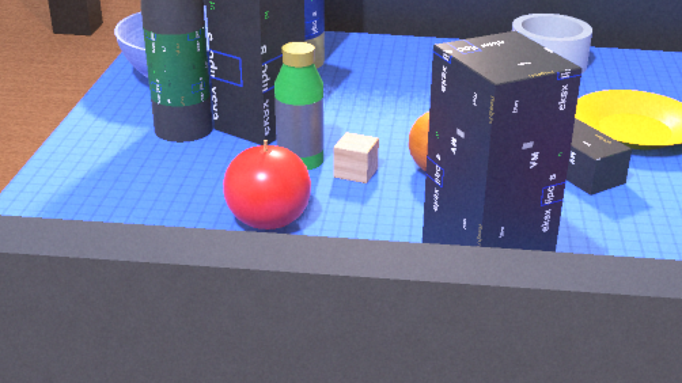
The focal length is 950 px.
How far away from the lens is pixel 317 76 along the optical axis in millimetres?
909

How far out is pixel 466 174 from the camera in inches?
25.94

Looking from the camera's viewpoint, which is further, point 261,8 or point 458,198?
point 261,8

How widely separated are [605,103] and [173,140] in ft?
1.558

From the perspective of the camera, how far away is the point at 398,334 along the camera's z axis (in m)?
0.279

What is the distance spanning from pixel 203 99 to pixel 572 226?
1.289 feet

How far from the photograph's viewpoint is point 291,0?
3.120 feet

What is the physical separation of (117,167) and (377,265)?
707 mm

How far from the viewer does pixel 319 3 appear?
1.133m

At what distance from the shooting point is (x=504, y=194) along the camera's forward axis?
65.1 cm

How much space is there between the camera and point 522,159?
0.643 meters

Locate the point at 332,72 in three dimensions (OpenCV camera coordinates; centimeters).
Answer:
(-1.0, -14.3, 115.7)

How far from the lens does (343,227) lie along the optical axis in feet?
2.787

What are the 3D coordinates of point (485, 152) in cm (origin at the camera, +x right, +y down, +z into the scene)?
(9.6, -2.6, 63.0)

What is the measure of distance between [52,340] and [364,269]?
100 mm
